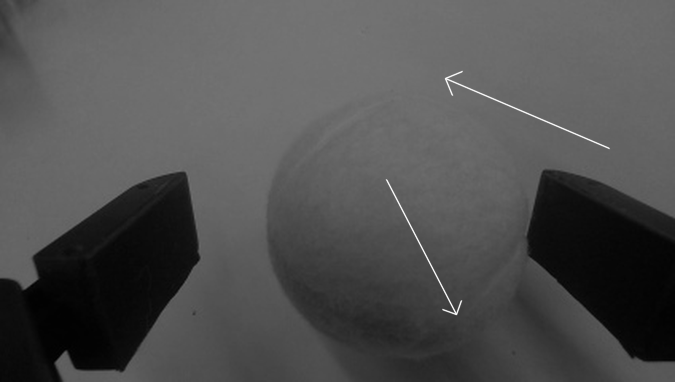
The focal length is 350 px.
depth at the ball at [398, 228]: 6.2cm.
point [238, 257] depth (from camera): 13.4cm.
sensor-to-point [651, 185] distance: 11.2cm.
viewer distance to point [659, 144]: 11.5cm.
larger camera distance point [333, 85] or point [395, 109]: Point [333, 85].
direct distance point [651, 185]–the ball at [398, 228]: 10.5cm.
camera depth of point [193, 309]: 13.2cm.
